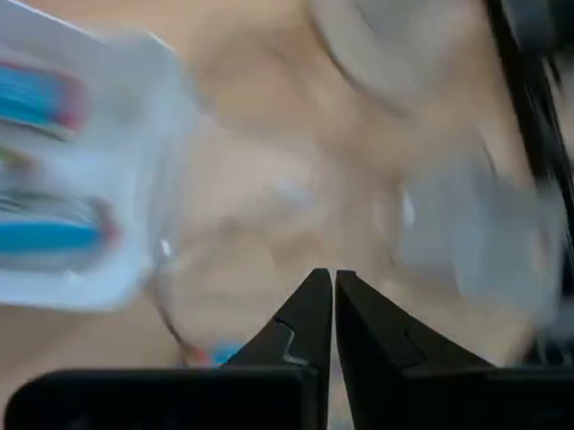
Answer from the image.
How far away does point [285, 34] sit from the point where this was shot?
about 333 mm
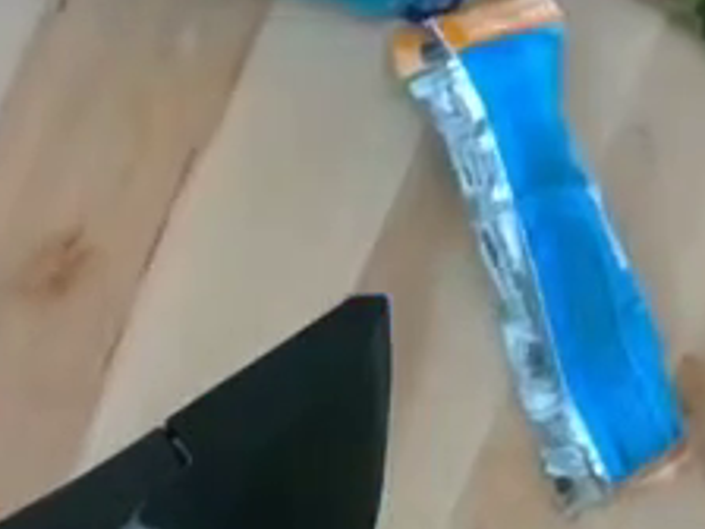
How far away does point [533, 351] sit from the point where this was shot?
about 249 mm
